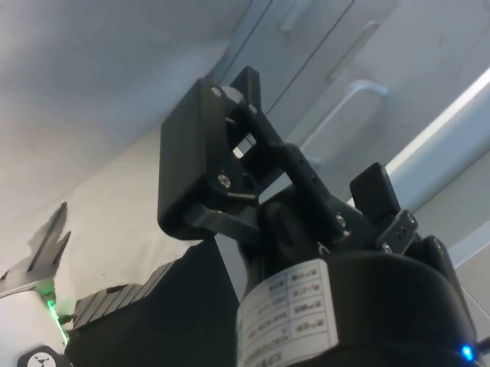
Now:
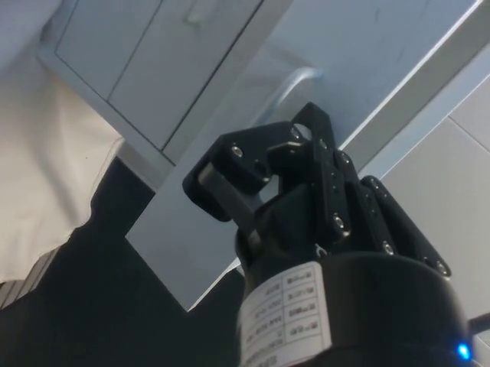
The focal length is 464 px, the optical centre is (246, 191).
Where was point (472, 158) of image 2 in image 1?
out of view
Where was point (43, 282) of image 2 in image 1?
[155, 291]
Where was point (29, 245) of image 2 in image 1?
[153, 254]
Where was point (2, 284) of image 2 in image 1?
[124, 286]
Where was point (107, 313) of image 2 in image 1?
[205, 330]
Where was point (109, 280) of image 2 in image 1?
[211, 299]
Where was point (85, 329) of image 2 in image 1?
[184, 341]
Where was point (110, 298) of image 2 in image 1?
[210, 316]
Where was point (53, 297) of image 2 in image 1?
[162, 306]
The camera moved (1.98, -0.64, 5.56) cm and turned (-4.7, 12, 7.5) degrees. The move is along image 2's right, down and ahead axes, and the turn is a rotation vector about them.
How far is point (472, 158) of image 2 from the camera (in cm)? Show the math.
Match in image 1: out of view, so can't triangulate
Depth ≈ 110.3 cm
